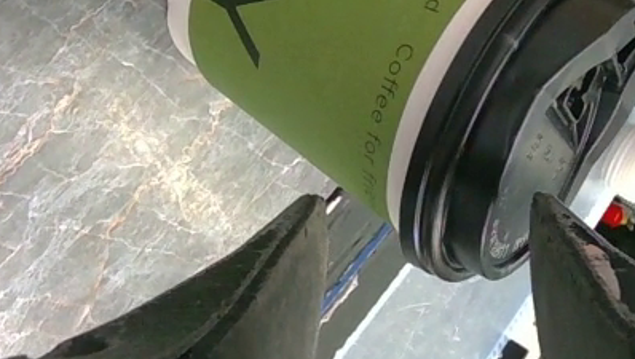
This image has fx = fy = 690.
1. Which one is deeper in the image, the spot at 260,31 or the spot at 114,144?
That would be the spot at 114,144.
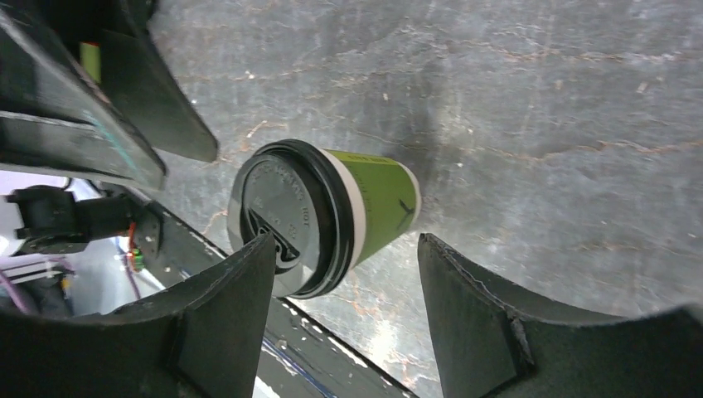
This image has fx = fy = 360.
2. Which one is deeper in the image, the spot at 288,351 or the spot at 477,299?
That would be the spot at 288,351.
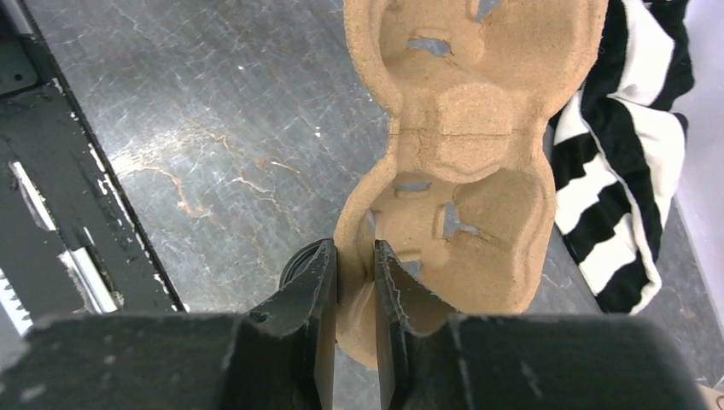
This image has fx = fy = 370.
3. Which one is deeper in the image, the spot at 403,51 or the spot at 200,47?
That would be the spot at 200,47.
